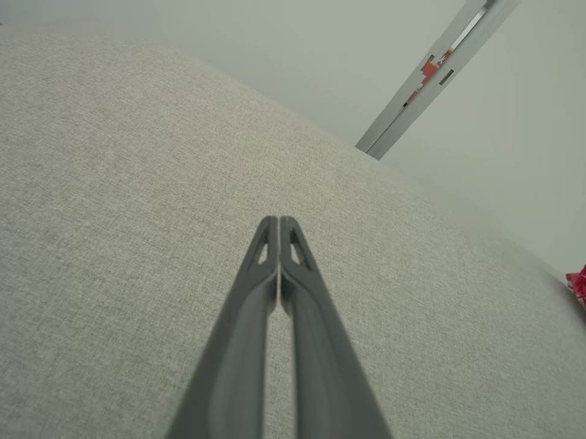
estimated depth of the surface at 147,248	17.2 cm
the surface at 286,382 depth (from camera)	16.8 cm
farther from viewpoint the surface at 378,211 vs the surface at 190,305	the surface at 378,211
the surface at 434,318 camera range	25.7 cm
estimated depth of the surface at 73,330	13.2 cm
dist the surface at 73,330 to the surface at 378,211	28.1 cm
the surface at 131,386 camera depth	13.2 cm
